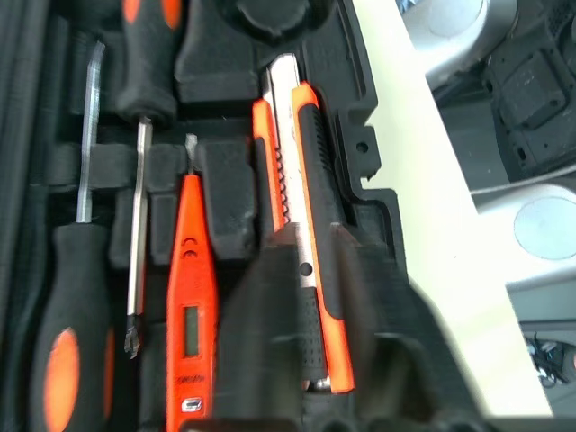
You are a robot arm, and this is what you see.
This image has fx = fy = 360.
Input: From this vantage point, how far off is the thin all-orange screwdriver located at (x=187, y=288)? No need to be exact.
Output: The depth is 121 mm.
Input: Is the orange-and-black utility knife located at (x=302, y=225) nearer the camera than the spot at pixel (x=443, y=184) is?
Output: yes
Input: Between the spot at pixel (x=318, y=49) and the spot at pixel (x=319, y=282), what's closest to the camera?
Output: The spot at pixel (x=319, y=282), it seems.
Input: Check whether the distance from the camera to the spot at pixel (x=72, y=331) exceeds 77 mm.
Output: yes
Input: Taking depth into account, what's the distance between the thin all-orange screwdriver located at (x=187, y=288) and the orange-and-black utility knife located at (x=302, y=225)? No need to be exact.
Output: Around 44 mm.
